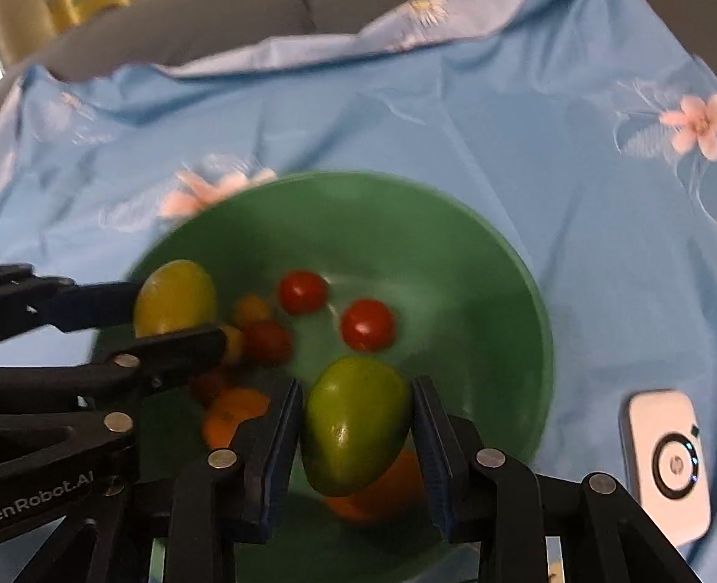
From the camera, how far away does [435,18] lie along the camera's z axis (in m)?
0.409

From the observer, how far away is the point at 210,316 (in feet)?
0.481

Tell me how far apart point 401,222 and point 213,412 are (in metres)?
0.139

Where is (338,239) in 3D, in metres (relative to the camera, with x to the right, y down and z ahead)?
(-0.012, -0.031, 0.227)

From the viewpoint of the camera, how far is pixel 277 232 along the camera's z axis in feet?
0.735

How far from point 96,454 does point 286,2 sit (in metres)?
0.605

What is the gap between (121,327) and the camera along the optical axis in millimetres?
158

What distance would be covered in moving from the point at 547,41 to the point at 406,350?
49.8cm

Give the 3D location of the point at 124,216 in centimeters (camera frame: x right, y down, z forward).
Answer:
(-21.5, -6.9, 30.0)

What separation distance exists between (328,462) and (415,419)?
2.9 cm

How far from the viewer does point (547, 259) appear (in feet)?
0.839

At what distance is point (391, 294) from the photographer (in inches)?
9.01

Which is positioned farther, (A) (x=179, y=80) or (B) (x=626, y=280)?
(A) (x=179, y=80)

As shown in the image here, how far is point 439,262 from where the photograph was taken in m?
0.201

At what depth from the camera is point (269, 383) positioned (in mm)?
209

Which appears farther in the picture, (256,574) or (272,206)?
(272,206)

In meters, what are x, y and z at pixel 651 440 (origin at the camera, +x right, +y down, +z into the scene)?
(0.164, 0.084, 0.156)

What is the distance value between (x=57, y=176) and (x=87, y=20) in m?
0.327

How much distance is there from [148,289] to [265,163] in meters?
0.236

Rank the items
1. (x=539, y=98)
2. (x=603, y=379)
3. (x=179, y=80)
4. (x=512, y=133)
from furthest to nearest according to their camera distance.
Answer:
(x=179, y=80)
(x=539, y=98)
(x=512, y=133)
(x=603, y=379)

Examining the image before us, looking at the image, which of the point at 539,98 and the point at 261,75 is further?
the point at 261,75

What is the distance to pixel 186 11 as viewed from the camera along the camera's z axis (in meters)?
0.424

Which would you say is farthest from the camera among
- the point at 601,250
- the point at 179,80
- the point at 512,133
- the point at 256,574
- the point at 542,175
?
the point at 179,80
